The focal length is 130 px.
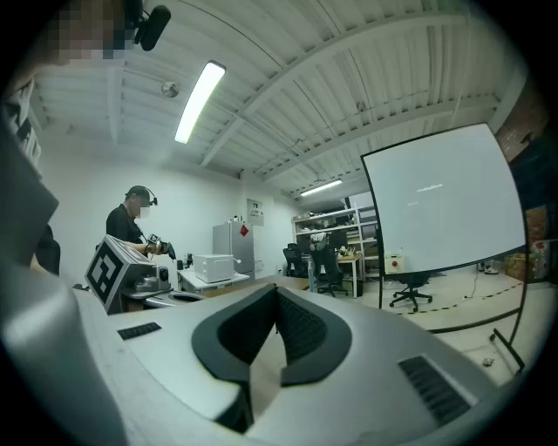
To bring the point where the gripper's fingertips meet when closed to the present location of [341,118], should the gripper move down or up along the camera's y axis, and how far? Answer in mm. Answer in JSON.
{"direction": "up", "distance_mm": 1657}

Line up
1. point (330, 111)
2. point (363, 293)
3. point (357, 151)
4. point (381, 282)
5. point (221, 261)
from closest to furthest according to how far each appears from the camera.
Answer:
point (381, 282) → point (221, 261) → point (330, 111) → point (363, 293) → point (357, 151)

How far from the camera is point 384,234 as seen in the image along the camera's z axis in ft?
2.329

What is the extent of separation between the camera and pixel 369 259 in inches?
103.84

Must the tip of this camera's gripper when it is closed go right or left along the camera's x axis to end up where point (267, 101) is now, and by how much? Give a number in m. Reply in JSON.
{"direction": "left", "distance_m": 0.093}

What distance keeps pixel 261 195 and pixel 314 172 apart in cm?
146.5

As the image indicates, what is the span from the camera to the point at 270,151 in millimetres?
2406

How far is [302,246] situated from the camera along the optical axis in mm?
3610

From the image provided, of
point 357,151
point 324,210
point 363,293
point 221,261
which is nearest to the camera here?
point 221,261

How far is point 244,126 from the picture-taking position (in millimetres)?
1761

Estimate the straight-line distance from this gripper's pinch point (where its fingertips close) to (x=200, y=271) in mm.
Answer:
1395

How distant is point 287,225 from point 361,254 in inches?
87.29

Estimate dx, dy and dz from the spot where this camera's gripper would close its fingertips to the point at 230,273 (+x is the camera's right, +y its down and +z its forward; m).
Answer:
(-0.445, 0.488, 1.144)

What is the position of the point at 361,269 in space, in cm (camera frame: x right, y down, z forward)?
(205.6, 115.5, 268.4)

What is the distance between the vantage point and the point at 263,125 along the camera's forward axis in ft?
5.838

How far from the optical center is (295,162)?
2.629 meters

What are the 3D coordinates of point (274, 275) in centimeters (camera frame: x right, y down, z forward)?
(-0.8, 64.6, 148.2)

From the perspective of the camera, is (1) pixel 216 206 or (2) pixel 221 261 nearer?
(2) pixel 221 261

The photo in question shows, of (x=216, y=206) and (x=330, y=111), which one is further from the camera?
(x=216, y=206)

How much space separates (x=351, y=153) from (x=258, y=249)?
295.4cm

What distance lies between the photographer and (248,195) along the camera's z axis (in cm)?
287.4

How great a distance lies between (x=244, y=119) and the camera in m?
1.446

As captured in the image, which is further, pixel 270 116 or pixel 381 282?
pixel 270 116

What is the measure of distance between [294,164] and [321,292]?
266.5 cm

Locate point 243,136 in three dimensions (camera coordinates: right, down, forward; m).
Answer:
(-0.525, -1.431, 1.954)

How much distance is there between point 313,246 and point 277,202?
195.0 cm

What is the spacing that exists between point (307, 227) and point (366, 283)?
2515 mm
